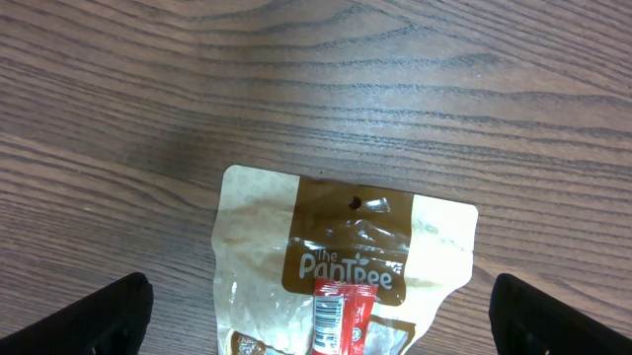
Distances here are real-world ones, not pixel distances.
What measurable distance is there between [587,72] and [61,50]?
0.298 metres

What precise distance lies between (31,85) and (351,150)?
179 mm

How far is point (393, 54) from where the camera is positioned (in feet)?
0.591

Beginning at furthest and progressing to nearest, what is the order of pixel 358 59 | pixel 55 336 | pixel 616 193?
pixel 616 193
pixel 358 59
pixel 55 336

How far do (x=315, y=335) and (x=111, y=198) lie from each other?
0.466ft

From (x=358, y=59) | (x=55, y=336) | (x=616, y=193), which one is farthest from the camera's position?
(x=616, y=193)

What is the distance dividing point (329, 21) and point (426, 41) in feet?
0.183

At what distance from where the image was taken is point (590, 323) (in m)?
0.064

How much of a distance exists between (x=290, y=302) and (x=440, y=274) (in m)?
0.090

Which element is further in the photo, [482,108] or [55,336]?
[482,108]

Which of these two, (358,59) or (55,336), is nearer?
(55,336)

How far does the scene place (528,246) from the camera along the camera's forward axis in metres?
0.210

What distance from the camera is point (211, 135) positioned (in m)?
0.183

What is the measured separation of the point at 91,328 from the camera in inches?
2.69

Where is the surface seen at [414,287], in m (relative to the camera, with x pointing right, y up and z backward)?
(0.055, -0.063, -0.184)

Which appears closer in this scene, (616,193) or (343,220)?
(343,220)

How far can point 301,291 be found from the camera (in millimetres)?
176

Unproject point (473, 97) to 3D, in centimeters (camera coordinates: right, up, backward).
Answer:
(9.2, 4.8, -18.8)

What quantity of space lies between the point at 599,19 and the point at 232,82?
0.213 metres

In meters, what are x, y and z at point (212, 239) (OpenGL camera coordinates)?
(-0.064, -0.037, -0.196)

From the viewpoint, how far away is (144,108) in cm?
17.8

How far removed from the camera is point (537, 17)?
0.180 m

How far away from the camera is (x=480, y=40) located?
0.181 m
